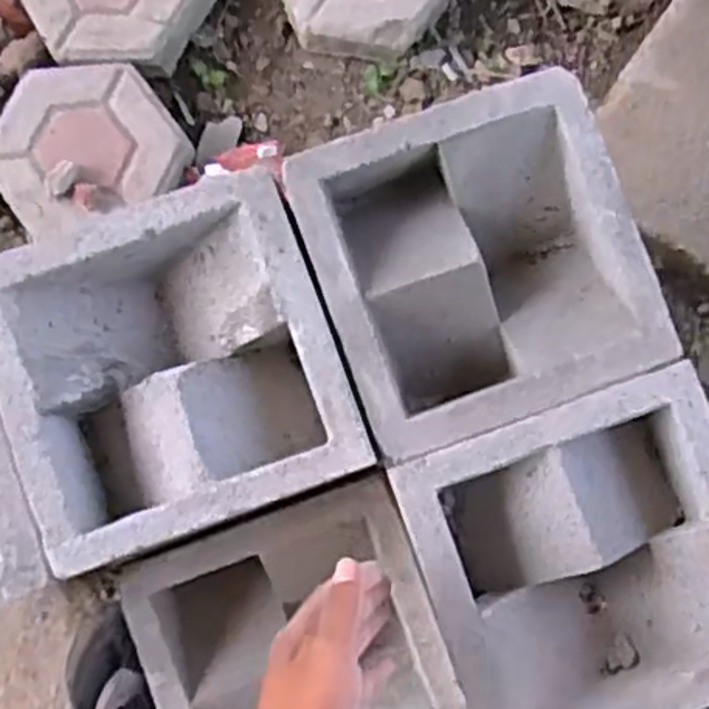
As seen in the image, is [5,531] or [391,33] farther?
[391,33]

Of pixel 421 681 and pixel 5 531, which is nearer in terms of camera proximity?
pixel 5 531

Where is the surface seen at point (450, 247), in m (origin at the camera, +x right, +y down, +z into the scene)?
(0.060, -0.067, 0.566)

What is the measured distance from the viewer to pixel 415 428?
0.56m

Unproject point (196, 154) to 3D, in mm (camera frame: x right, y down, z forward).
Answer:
(-183, -233, 1080)

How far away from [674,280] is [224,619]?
635 millimetres

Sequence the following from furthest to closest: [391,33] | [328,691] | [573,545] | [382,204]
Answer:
1. [391,33]
2. [382,204]
3. [573,545]
4. [328,691]

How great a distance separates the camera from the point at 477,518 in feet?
1.95

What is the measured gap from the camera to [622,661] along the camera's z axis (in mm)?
591

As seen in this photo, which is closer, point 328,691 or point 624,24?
point 328,691

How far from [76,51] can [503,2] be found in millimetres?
503

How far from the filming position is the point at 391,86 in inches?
42.46

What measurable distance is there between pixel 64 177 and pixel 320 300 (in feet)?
1.85

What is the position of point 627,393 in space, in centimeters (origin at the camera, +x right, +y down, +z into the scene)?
(16.8, 2.4, 55.3)

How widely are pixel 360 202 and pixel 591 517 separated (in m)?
0.26

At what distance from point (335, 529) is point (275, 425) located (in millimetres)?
96

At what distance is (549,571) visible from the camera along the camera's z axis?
566mm

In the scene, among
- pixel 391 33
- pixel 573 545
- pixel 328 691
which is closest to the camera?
pixel 328 691

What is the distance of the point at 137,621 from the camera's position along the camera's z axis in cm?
63.4

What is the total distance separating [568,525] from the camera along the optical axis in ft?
1.82

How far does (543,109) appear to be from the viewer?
570 millimetres

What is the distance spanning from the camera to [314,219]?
0.56 m

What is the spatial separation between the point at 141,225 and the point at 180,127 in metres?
0.54
